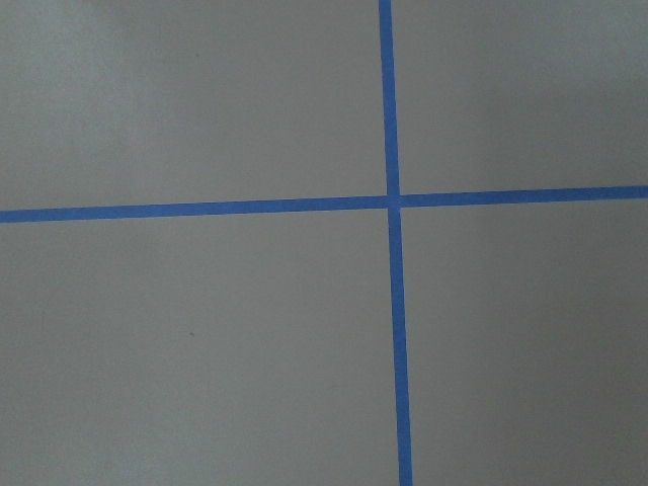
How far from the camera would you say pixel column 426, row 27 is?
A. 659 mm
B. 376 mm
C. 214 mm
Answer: B
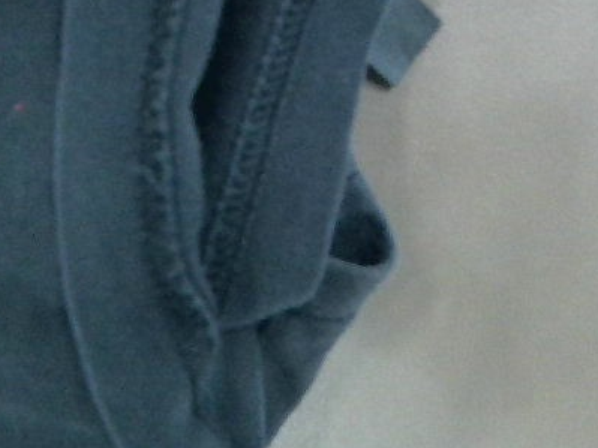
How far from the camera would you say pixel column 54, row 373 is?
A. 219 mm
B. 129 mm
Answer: B
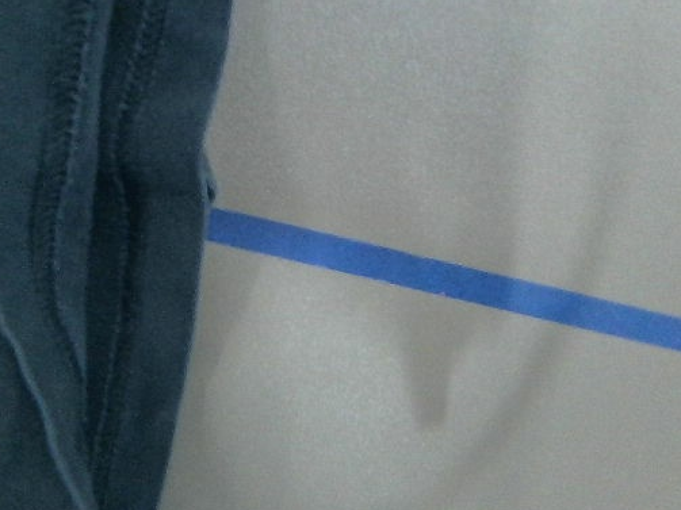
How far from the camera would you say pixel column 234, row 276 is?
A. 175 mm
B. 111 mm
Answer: A
